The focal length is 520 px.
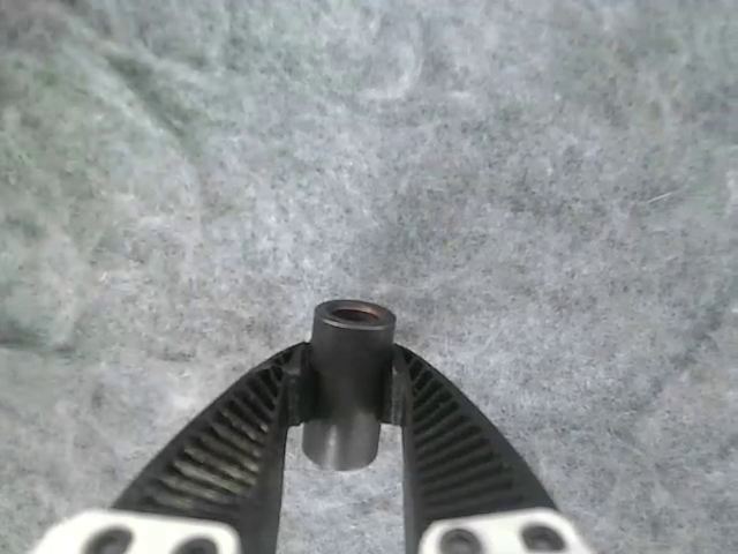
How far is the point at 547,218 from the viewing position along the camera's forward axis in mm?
139

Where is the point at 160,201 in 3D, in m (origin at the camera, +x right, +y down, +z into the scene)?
(-0.059, -0.021, 0.141)

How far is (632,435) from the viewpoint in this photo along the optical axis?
0.498ft

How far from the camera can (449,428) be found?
0.327 feet

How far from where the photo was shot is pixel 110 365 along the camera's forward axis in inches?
6.00

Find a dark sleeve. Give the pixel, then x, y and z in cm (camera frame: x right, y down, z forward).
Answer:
[345,386], at (-0.8, 2.4, 11.7)

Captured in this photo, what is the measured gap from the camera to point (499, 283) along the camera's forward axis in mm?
144

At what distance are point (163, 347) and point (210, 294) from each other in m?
0.022

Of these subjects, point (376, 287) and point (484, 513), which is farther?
point (376, 287)

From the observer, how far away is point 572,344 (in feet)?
0.483

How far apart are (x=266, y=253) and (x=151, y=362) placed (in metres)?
0.048

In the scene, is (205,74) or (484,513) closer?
(484,513)

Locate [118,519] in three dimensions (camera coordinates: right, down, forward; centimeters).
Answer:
(-3.7, 3.4, 7.3)

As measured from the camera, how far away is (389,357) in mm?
122

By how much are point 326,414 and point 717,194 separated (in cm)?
11.4

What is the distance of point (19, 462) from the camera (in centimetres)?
16.0
